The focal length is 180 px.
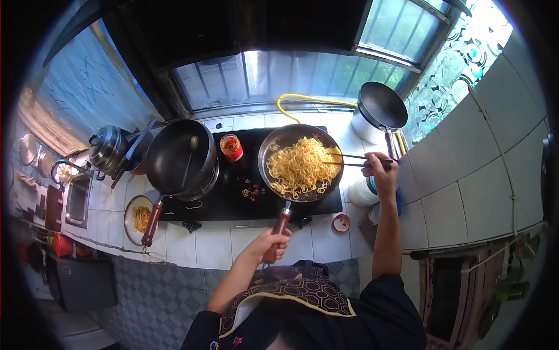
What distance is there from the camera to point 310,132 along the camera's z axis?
66.1 cm

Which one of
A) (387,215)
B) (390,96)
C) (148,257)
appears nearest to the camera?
(387,215)

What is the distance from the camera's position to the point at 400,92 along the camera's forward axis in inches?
27.90

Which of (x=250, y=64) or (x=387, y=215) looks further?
(x=250, y=64)

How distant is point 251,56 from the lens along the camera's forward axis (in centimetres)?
62.2

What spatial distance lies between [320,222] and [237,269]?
37.3 centimetres

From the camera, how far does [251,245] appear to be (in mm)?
408

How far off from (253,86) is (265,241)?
0.705 m

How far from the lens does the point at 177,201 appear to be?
0.575m

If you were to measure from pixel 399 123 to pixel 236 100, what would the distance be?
0.771m

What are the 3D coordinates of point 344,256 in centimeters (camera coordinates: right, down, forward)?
(23.7, 28.9, 61.2)

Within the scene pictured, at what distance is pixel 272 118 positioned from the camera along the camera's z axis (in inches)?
31.64

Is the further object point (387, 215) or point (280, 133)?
point (280, 133)

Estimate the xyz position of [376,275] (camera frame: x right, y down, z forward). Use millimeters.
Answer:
(225, 228, 341)

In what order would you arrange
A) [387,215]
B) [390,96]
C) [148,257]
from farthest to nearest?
[390,96]
[148,257]
[387,215]

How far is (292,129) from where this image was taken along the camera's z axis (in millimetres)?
642

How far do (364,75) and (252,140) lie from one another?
2.122 feet

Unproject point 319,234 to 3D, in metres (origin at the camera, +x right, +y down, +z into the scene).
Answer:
(0.139, 0.202, 0.642)

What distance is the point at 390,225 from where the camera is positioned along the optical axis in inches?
13.51

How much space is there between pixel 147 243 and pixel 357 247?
2.373 ft

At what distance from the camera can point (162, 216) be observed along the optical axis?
56.3 centimetres

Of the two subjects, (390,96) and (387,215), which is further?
(390,96)

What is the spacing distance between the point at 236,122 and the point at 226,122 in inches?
2.03
